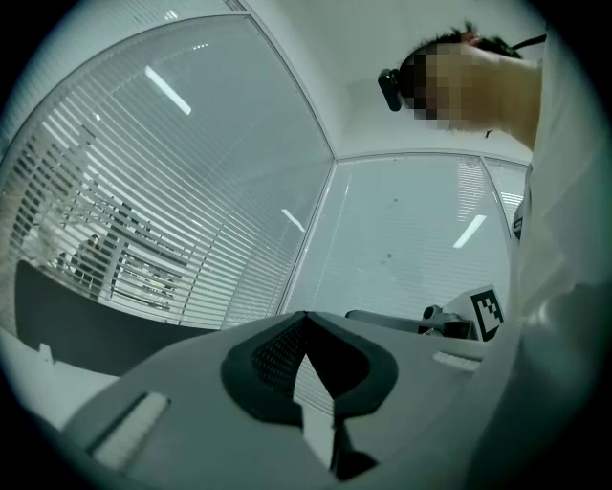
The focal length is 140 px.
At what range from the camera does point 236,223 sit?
512 mm

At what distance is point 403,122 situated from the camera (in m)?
0.979

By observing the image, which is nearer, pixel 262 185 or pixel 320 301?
pixel 262 185

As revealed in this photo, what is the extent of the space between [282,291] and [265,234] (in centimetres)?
34.7

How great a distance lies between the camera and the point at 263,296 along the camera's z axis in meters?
0.671

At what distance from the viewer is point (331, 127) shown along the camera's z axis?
1.004 meters

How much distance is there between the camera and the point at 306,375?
552mm

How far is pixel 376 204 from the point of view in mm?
794

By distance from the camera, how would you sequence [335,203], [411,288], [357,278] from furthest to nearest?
[335,203] → [357,278] → [411,288]

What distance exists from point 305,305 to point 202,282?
509 millimetres

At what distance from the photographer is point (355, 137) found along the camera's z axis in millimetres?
1160

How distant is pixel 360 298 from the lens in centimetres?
62.6

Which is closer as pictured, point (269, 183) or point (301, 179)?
point (269, 183)

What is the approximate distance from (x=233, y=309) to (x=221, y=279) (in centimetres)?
15.1

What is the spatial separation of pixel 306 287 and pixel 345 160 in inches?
40.62

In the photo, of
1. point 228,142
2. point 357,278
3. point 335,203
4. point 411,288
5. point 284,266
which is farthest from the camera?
point 335,203

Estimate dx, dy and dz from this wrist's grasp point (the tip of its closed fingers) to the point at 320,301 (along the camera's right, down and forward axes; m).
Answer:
(0.067, 0.248, 0.596)

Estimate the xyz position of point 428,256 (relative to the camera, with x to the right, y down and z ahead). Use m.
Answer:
(0.566, 0.060, 0.548)

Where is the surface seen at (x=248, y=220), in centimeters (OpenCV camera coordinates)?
(-23.3, -9.1, 55.5)

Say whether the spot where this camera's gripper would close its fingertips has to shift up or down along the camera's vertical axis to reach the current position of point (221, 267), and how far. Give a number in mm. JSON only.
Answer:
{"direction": "down", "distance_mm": 36}

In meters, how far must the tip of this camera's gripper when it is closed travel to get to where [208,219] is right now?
0.470

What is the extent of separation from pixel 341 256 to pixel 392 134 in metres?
1.175

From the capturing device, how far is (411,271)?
1.846 ft

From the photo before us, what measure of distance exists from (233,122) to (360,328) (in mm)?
672

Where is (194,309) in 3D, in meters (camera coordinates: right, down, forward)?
(-0.383, 0.229, 0.399)

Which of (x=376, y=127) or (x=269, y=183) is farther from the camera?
(x=376, y=127)

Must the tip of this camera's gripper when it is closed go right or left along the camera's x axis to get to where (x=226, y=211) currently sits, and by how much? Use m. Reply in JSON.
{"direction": "left", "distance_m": 0.293}
